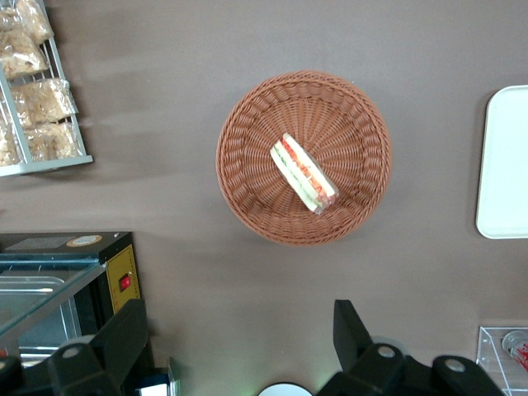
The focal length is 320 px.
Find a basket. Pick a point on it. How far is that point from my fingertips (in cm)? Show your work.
Where the fingertips would meet: pixel (242, 304), depth ≈ 16.3 cm
Basket: pixel (248, 177), depth ≈ 59.4 cm
Forward = object depth − fingertip depth = 59.4 − 16.3 = 43.1 cm
Right of the fingertips ≈ -2.0 cm
Down from the fingertips ≈ -9.8 cm
Distance = √(forward² + right² + down²) = √(43.1² + (-2.0)² + (-9.8)²) = 44.2 cm
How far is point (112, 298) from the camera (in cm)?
57.5
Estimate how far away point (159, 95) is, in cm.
58.6
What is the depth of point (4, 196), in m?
0.665
